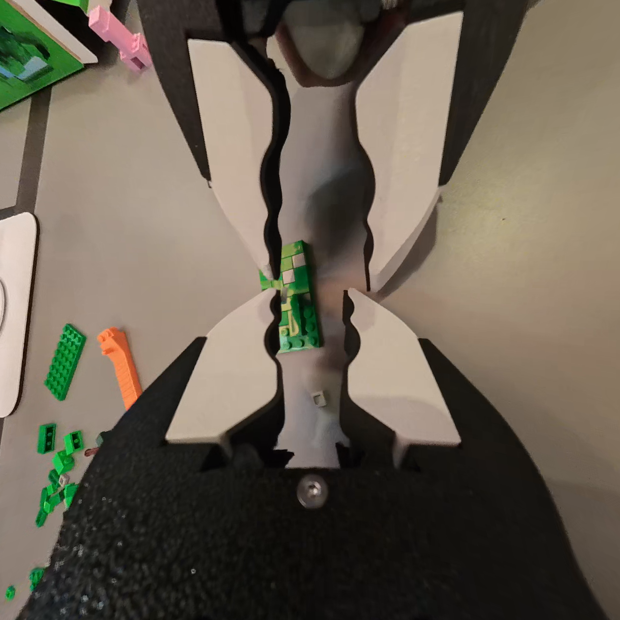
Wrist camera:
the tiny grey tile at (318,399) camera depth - 147mm
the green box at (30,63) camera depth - 277mm
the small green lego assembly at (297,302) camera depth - 151mm
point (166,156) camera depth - 218mm
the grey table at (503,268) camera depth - 120mm
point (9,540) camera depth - 257mm
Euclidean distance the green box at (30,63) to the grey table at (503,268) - 484mm
